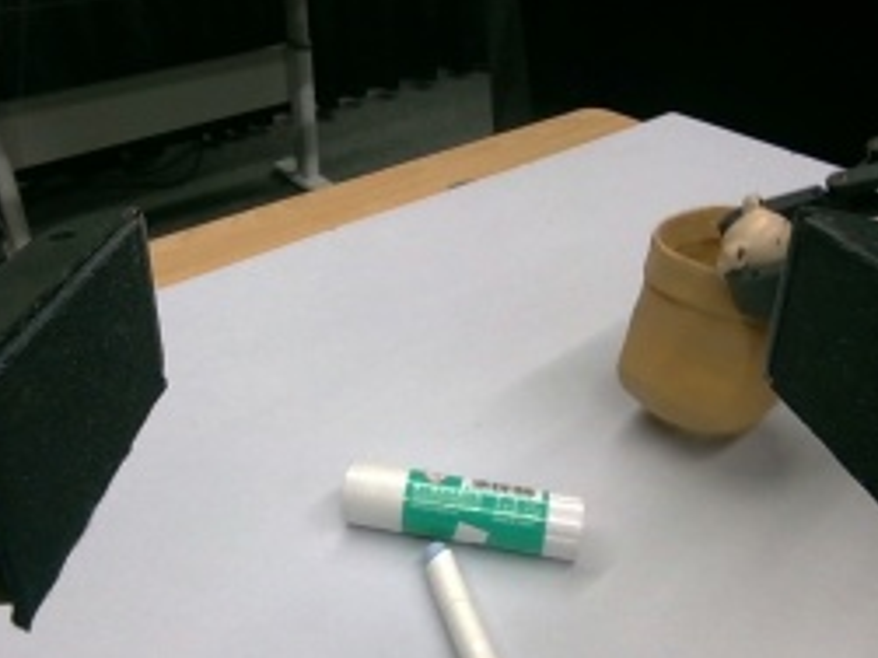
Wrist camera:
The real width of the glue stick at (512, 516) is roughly 23 mm.
